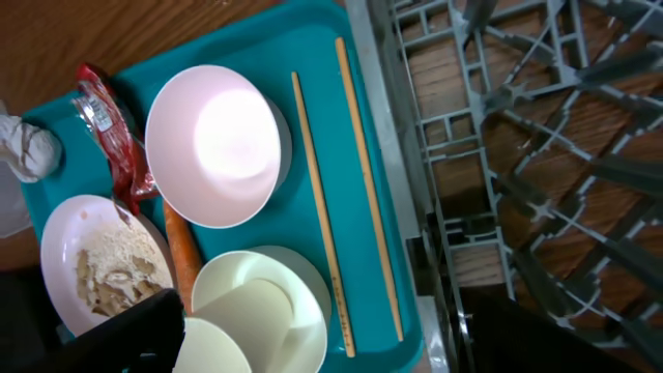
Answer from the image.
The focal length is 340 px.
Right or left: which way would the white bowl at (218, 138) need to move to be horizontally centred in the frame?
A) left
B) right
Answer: B
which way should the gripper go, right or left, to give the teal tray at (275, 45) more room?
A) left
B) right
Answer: B
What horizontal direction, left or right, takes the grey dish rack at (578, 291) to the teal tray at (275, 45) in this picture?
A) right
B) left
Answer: B
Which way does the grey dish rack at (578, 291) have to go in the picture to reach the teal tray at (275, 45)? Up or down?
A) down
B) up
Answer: B
